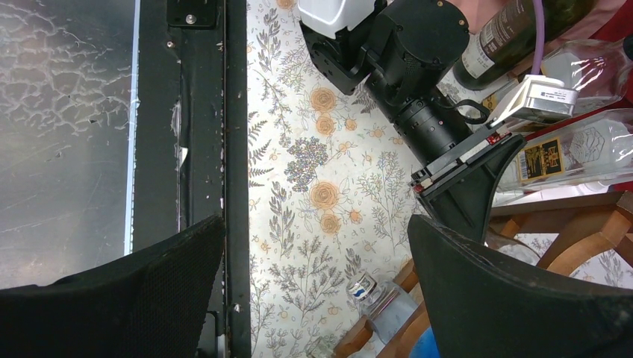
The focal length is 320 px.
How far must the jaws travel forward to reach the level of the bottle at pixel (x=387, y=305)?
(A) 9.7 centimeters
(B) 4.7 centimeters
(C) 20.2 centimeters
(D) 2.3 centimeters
(B)
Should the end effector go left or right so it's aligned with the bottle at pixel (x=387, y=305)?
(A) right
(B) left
(A)
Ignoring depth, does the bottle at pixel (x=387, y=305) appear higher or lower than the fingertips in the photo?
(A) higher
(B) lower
(B)
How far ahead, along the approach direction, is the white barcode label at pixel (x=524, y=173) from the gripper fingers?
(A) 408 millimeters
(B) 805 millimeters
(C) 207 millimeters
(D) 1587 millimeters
(C)
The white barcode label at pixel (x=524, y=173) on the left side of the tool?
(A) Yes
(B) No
(B)
